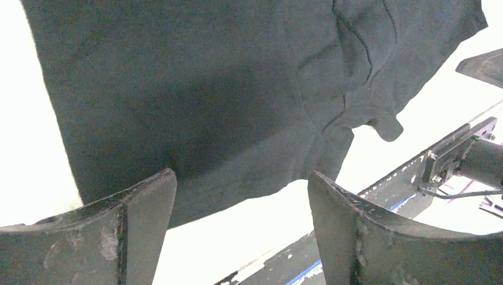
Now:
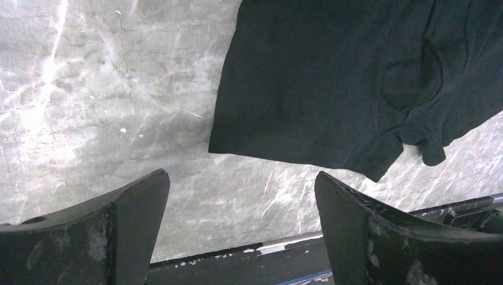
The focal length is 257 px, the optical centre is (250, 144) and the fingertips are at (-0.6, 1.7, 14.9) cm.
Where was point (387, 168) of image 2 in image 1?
[340, 165]
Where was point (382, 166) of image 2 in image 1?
[335, 166]
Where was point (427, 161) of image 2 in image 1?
[386, 137]
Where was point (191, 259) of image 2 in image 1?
out of view
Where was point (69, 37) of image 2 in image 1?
out of view
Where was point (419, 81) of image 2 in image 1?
[344, 68]
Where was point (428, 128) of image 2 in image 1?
[376, 104]
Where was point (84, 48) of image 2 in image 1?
out of view
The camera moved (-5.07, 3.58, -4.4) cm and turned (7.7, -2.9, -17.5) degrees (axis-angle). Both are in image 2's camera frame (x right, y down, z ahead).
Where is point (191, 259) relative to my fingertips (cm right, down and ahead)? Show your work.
Same point in image 1: out of view, so can't triangulate
Estimated depth ≈ 22.6 cm
Right of the camera = (x − centre x) × depth / focal length = (191 − 250) × 22.6 / 257 = -5.2 cm
Down from the camera = (y − centre y) × depth / focal length = (259 − 144) × 22.6 / 257 = 10.1 cm
Offset = (right, down, depth) − fingertips = (-5.2, 10.1, 22.6) − (-0.6, 1.7, 14.9) = (-4.6, 8.4, 7.7) cm
Between the fingers? no
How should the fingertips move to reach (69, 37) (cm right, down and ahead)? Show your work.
Same point in image 1: out of view, so can't triangulate
Estimated depth ≈ 13.4 cm
Right of the camera ≈ -9.6 cm
Down from the camera ≈ -5.6 cm
Offset = (right, down, depth) − fingertips = (-9.6, -5.6, 13.4) − (-0.6, 1.7, 14.9) = (-9.0, -7.3, -1.5) cm
Between the fingers? no
